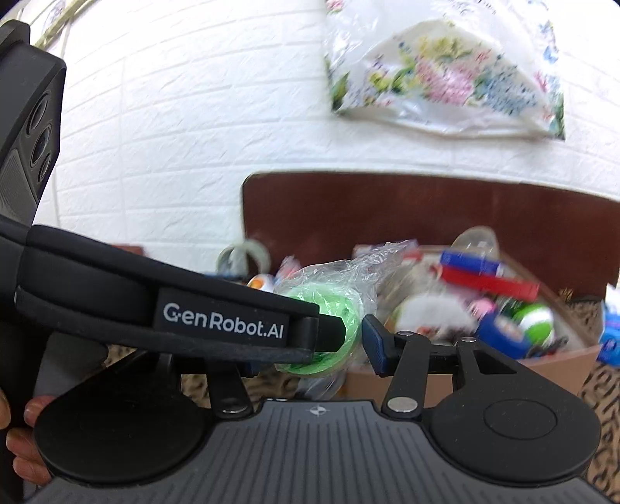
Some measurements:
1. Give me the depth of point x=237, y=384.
6.6 centimeters
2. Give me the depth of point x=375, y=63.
37.0 centimeters
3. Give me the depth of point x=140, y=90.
48.4 centimeters
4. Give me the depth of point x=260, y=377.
35.2 centimeters
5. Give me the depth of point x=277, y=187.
49.7 centimeters
